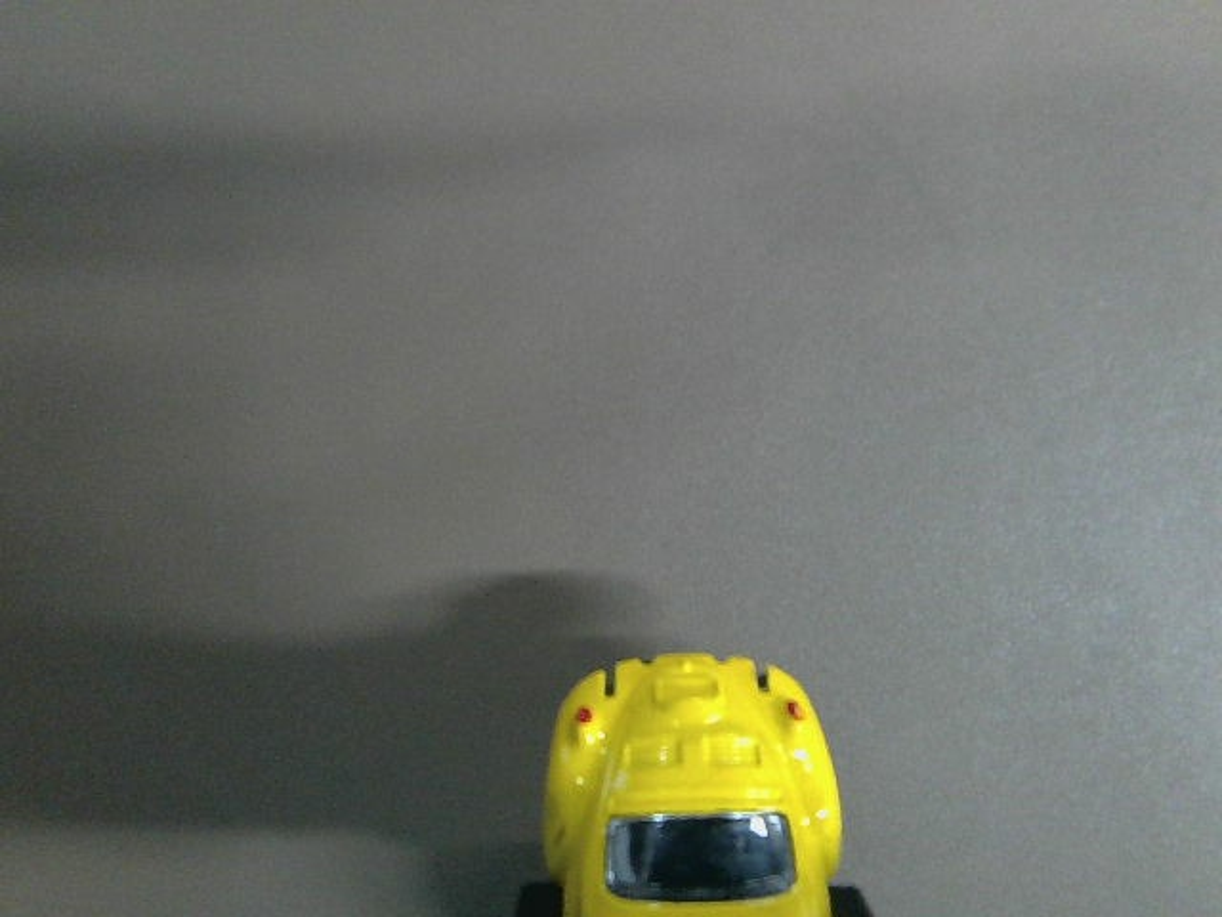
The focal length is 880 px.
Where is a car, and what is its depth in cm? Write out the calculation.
Pixel: (694, 793)
Opposite edges: (547, 785), (837, 785)
Size in pixels = 837 − 547 = 290 px
Actual size ≈ 4.4 cm
Depth = focal length × actual size / size in pixels = 880 × 4.4 / 290 = 13.4 cm
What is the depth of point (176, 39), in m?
0.196
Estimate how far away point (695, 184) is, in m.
0.197
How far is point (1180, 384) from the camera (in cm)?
19.8
